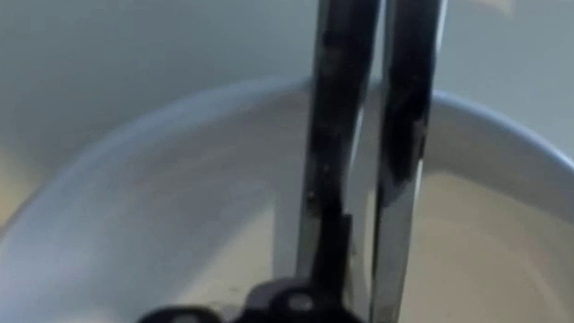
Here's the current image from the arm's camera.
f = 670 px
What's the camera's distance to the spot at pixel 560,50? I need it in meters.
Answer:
Along the camera's viewing axis, the spot at pixel 560,50 is 0.202 meters out.
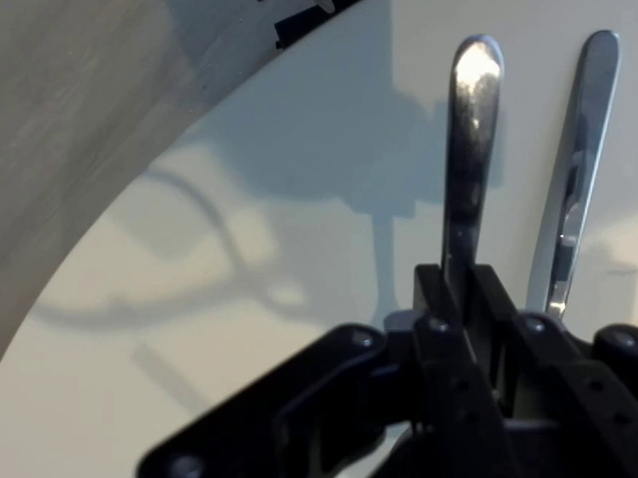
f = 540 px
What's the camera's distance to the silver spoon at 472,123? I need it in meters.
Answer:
Along the camera's viewing axis, the silver spoon at 472,123 is 0.146 meters out.
